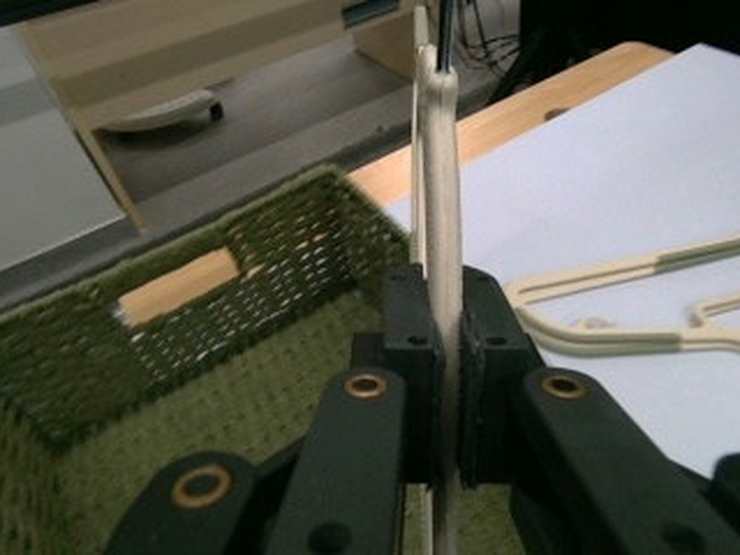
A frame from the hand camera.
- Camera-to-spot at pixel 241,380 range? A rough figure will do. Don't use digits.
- fifteen inches
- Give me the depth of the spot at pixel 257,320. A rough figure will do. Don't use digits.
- sixteen inches
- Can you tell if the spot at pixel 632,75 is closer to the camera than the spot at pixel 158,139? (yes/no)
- yes
